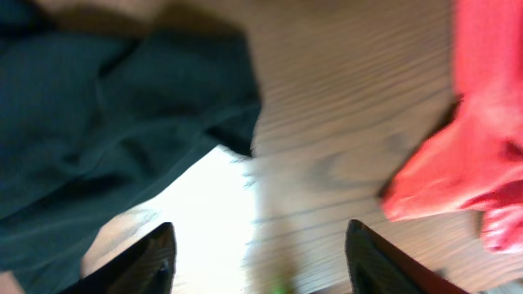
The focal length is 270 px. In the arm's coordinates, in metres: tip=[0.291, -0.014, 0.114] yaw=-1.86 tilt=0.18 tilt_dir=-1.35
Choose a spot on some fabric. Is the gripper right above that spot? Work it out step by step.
Fabric: at (120, 106)
Where the gripper would land: (234, 136)
Offset right in the image ≈ -0.083 m
Offset up in the image ≈ 0.026 m
Image right, in the arm's axes = (cos(yaw), sin(yaw)) = (cos(-1.86), sin(-1.86)) = (-0.285, -0.958)
Image up, in the arm's axes = (-sin(yaw), cos(yaw)) = (0.958, -0.285)
Move = offset right × image right + offset up × image up = -0.083 × (-0.285, -0.958) + 0.026 × (0.958, -0.285) = (0.049, 0.072) m
Target = tip + move = (0.291, -0.014) + (0.049, 0.072) = (0.340, 0.058) m
Distance to move = √(0.049² + 0.072²) = 0.087 m
Lined up (within 0.02 m)? 0.087 ≥ 0.02, so no
